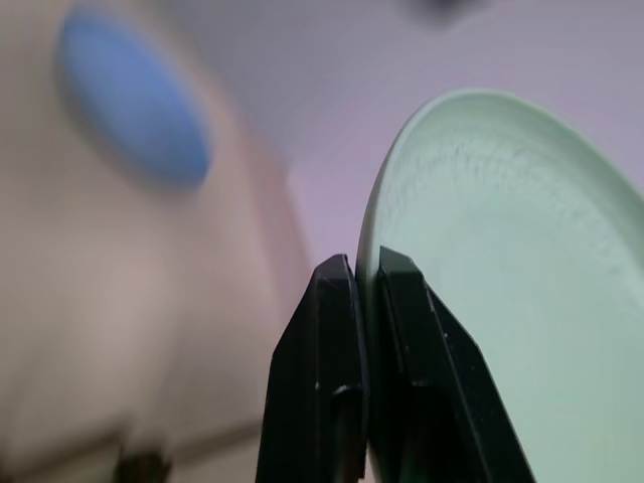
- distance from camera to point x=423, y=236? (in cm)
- 13.5 cm
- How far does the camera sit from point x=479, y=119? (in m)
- 0.150 m
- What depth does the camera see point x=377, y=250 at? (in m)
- 0.085 m
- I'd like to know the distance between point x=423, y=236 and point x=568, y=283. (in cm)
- 8.4 cm
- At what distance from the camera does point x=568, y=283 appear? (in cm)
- 17.2 cm
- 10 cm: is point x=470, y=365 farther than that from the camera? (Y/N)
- N
